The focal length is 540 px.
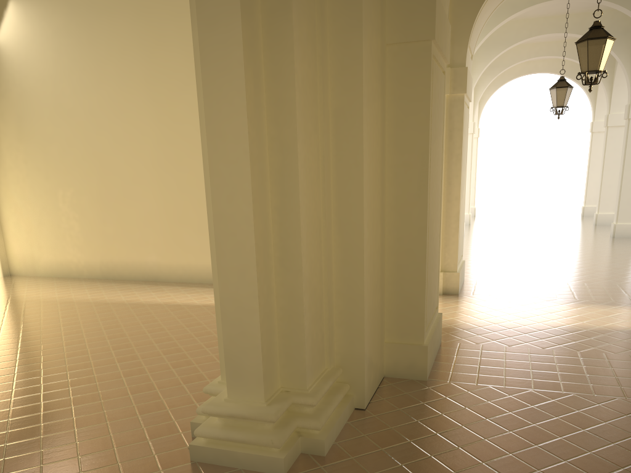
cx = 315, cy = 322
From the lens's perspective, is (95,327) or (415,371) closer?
(415,371)

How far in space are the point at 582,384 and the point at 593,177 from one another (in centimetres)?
2115

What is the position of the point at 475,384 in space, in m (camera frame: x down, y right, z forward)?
(0.69, 1.80, 6.09)

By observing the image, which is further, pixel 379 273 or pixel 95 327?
pixel 95 327

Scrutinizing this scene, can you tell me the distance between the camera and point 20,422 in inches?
216

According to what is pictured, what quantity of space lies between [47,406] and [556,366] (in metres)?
5.88

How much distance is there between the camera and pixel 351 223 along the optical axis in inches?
199

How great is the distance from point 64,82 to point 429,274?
10052 mm

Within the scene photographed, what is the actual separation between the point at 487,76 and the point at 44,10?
1556 cm

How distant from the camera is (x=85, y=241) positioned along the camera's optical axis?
12853mm

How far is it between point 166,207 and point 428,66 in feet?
25.9

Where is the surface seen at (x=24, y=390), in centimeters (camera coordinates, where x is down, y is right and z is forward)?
(80, -339, 630)

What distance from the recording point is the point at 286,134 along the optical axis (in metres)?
4.24

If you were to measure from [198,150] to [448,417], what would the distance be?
840 centimetres

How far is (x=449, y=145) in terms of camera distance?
9696 mm

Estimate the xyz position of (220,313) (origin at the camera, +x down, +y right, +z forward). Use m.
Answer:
(-0.08, -0.86, 4.87)

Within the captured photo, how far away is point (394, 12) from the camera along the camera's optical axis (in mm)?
5314

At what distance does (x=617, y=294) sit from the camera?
991 centimetres

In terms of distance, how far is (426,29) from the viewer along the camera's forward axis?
5.26 m

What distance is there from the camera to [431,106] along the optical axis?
5526mm

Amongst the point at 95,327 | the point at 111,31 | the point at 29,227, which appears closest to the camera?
the point at 95,327

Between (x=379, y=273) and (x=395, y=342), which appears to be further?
(x=395, y=342)

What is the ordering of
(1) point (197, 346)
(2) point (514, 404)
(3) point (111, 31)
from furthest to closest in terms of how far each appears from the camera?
1. (3) point (111, 31)
2. (1) point (197, 346)
3. (2) point (514, 404)
